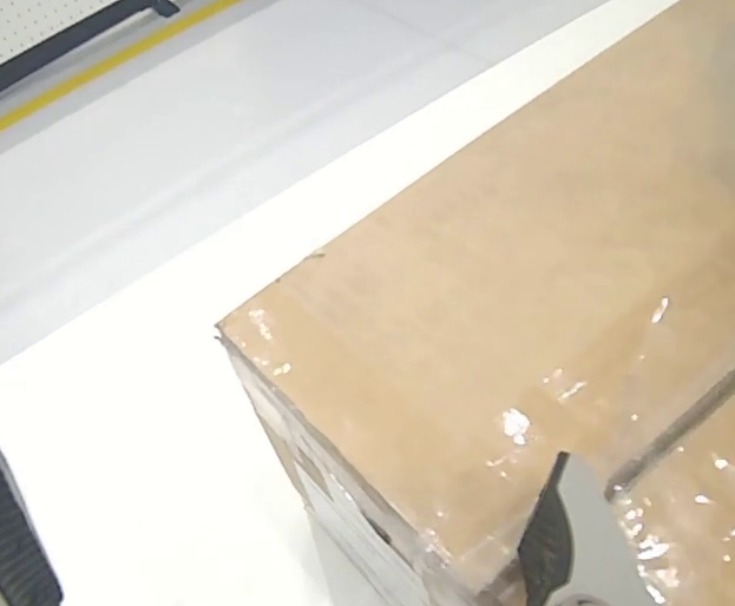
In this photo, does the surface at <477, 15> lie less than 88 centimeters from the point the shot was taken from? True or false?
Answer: false
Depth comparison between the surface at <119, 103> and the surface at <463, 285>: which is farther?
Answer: the surface at <119, 103>
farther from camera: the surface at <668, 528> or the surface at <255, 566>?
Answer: the surface at <255, 566>
